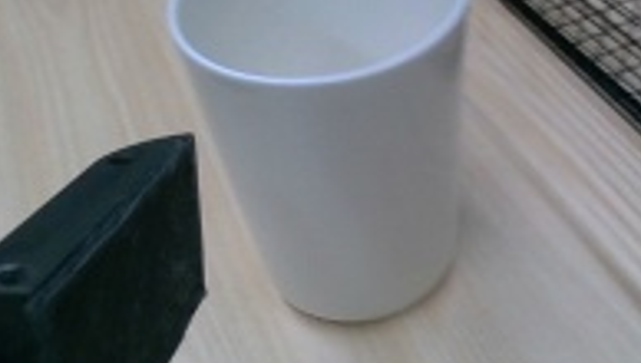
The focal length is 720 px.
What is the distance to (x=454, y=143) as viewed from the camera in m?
0.191

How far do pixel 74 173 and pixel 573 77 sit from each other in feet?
0.670

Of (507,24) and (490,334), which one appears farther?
(507,24)

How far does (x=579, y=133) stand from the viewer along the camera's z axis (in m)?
0.268

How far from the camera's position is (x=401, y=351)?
0.220m

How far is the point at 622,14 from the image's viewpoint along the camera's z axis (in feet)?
1.024

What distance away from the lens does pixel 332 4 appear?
0.696 ft

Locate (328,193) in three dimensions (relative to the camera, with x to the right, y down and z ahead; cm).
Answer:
(0.3, 0.3, 17.7)

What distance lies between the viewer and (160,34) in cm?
34.7

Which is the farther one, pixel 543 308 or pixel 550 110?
pixel 550 110

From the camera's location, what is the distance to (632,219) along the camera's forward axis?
0.783ft

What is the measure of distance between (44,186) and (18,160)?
21 mm

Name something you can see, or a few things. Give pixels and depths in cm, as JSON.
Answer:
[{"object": "cup", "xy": [325, 120], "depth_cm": 15.6}]

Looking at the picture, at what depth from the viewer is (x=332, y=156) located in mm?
167

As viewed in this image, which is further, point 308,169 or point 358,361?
point 358,361

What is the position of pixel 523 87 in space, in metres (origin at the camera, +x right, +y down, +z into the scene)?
(0.085, -0.039, 0.290)

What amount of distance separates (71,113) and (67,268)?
0.860 feet

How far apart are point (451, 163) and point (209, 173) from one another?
116 mm
